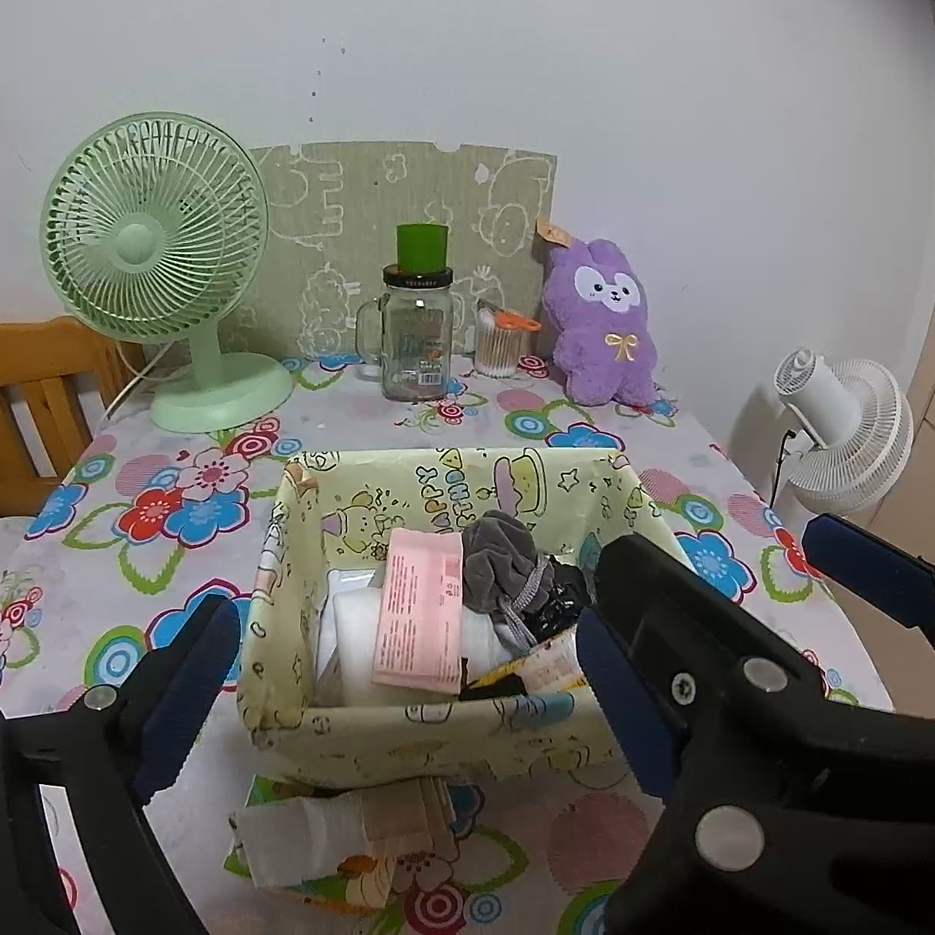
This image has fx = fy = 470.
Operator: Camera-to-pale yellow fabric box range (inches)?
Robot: 10.8 inches
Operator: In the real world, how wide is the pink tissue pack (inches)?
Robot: 1.5 inches
